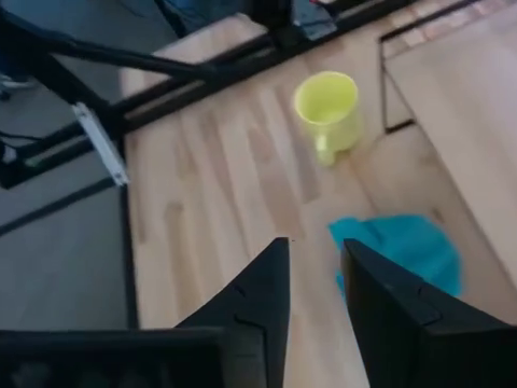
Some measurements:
Along the viewing direction, how far away is the yellow mug? Tell me briefly.
Roughly 501 millimeters.
Operator question: is the teal cloth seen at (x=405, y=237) to the gripper's left in this view? Write 1 for yes and 0 for no.
0
The yellow mug: left or right of the hand? Tell me briefly.
From what I can see, right.
In the wrist camera, up or down from the end effector centerline, how far is the yellow mug? Tell me briefly.
Around 8 millimeters up, I think.
Looking down the gripper's axis, how far ahead of the tips is the teal cloth? Tell me briefly.
255 millimeters ahead.
